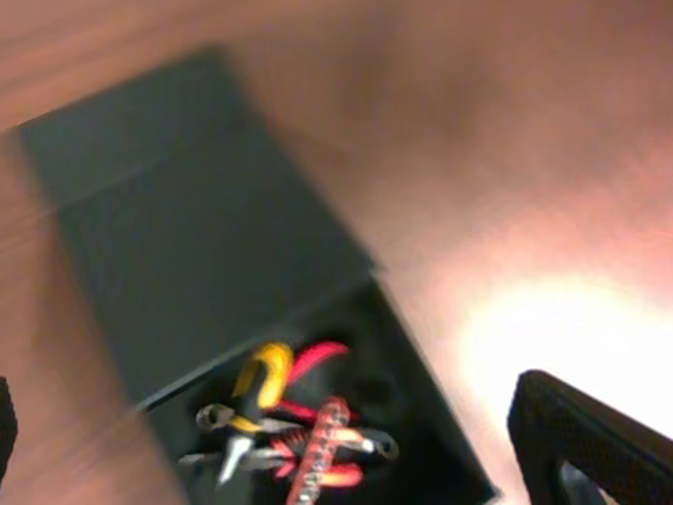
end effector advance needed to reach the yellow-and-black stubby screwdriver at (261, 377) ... 235 mm
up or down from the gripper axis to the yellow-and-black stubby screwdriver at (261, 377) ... down
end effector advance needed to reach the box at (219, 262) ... 264 mm
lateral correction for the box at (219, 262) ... left
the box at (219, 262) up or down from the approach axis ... down
